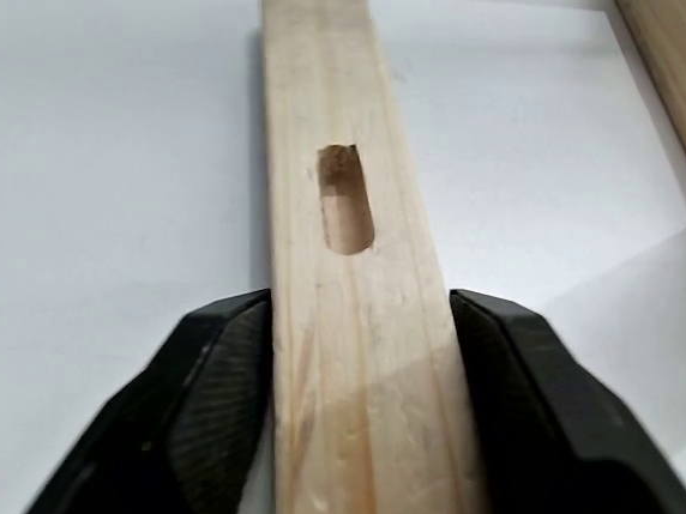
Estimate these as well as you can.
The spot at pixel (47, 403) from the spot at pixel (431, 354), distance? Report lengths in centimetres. ~9.4 centimetres
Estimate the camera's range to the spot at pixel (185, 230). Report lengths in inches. ~4.4 inches
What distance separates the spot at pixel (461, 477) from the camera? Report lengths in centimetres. ~6.5 centimetres
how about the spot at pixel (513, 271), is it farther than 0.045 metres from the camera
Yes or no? yes
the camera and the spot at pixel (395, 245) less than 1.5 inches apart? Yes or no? no
